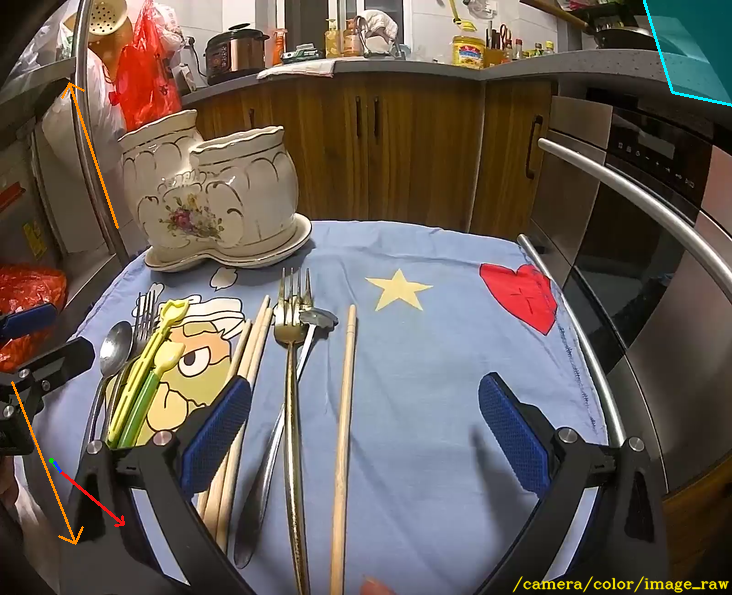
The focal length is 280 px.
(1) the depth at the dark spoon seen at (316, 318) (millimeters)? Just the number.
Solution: 187
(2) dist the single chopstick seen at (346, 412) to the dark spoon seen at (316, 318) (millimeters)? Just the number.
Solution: 70
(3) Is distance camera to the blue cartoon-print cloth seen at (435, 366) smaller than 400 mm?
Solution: Yes
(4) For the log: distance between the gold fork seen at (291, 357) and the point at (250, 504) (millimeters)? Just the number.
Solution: 90
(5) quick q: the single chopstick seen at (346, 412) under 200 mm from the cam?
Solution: Yes
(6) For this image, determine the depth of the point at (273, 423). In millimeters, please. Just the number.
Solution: 134
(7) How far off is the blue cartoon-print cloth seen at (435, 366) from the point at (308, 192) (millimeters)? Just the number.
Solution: 1034
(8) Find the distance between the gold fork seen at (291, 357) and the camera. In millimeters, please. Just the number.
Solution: 164
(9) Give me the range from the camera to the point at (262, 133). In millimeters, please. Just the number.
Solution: 169
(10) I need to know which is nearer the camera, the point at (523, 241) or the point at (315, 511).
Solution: point at (315, 511)
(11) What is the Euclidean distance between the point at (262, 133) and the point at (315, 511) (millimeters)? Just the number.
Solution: 232
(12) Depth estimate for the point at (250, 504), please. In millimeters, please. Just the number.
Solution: 98
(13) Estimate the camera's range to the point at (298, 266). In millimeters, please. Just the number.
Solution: 239
